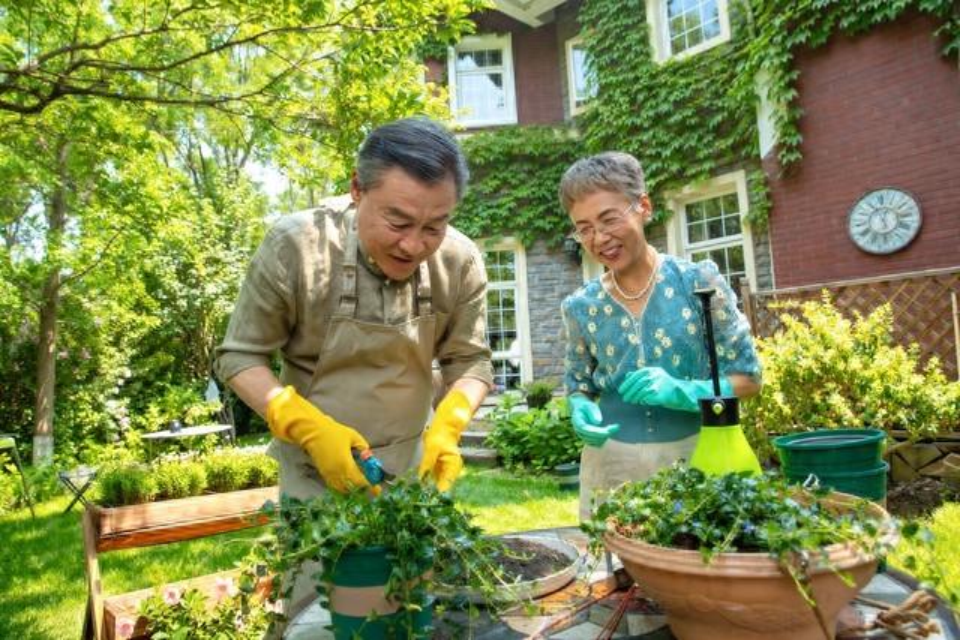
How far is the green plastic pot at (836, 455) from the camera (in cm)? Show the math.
Opposite edges: (777, 455), (885, 445)
Real size ~ 27.4 cm
Size in pixels = sqrt((885 - 777)**2 + (455 - 445)**2) = 108 px
Focal length ~ 630 px
Distance from the camera = focal length * real size / size in pixels = 630 * 27.4 / 108 = 159.8 cm
